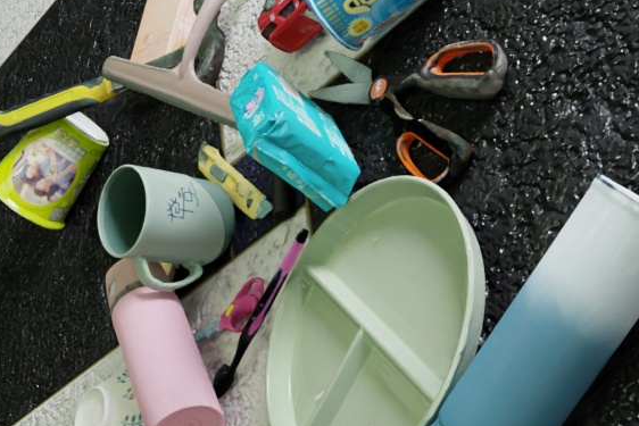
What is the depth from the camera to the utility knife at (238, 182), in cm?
99.4
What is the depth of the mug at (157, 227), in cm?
95.5
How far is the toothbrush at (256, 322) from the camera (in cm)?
86.3
